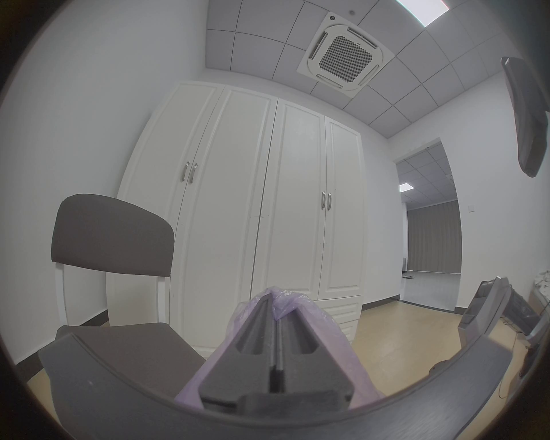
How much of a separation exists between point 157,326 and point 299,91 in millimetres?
2735

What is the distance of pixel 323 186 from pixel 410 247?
6598mm

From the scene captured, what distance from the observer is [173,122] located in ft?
2.22

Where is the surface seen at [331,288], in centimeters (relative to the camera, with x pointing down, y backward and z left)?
(41.6, -83.1, -34.6)

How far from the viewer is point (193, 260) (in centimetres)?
63.8

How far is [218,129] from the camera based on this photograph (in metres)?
0.75

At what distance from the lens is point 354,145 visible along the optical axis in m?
1.06

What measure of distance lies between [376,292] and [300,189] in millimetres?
1864

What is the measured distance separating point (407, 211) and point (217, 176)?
7.54 m

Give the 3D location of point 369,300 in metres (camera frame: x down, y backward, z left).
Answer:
(1.041, -1.600, -1.234)

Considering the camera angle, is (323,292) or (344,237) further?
(344,237)

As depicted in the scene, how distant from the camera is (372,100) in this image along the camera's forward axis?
1585 millimetres

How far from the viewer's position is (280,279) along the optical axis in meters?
0.75

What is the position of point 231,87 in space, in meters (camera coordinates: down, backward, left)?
(-0.944, -0.806, 0.311)

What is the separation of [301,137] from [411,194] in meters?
6.09

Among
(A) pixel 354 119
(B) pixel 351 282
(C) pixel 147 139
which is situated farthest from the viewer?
(A) pixel 354 119

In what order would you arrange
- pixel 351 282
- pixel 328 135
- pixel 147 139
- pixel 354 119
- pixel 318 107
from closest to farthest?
pixel 147 139, pixel 351 282, pixel 328 135, pixel 318 107, pixel 354 119

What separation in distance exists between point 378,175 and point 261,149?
2032 mm

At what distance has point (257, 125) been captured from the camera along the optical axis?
0.83 meters

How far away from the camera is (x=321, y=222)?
86.6cm

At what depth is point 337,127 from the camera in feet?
3.40

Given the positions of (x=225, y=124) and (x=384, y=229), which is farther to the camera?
(x=384, y=229)

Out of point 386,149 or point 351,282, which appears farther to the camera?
point 386,149
